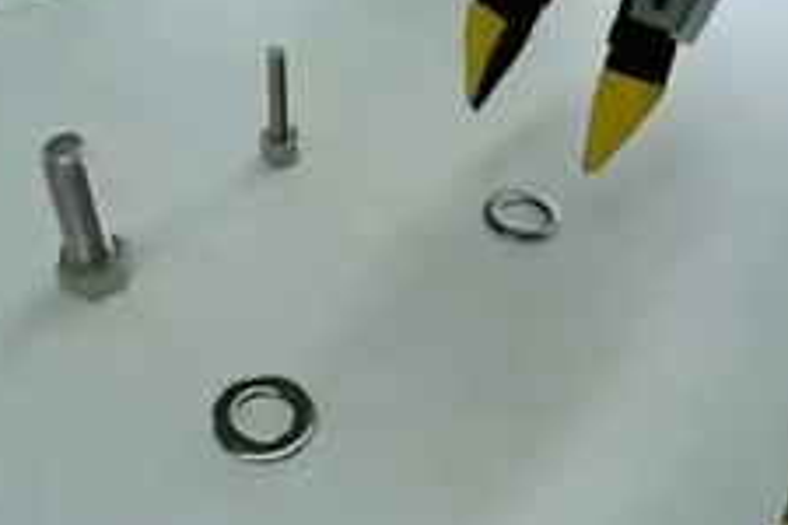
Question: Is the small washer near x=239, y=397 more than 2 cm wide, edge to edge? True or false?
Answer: true

